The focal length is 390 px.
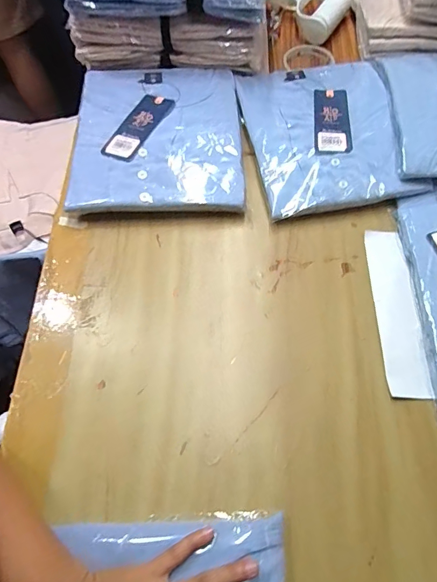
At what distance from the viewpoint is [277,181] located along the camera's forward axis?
18.67 inches

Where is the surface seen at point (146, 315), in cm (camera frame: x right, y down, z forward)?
(-7.6, 2.8, 42.3)

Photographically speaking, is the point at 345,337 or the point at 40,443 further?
the point at 345,337

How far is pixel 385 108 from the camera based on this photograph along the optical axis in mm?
510

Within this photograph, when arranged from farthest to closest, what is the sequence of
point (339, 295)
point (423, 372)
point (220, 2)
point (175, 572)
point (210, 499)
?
point (220, 2) → point (339, 295) → point (423, 372) → point (210, 499) → point (175, 572)

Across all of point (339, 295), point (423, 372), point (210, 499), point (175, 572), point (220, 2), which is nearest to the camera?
point (175, 572)

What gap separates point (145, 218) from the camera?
0.485m

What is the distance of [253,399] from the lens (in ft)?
1.229

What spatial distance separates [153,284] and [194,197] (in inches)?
4.50

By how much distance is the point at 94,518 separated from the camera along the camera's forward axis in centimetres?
32.4

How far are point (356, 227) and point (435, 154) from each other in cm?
12.6

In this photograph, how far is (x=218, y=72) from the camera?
0.575 metres

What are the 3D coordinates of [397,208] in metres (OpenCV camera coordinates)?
(0.225, -0.101, 0.473)

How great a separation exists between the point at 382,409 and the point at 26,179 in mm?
786

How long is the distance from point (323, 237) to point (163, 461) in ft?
1.007

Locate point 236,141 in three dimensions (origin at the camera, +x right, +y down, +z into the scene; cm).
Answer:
(2.6, -19.1, 51.3)

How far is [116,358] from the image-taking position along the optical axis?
1.311 ft

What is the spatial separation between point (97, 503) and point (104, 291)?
0.213 m

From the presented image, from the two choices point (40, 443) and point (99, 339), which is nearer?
point (40, 443)

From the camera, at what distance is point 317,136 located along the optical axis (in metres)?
0.496

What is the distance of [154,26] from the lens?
1.808 feet

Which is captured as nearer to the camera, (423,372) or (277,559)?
(277,559)

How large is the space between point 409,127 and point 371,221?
13.0cm
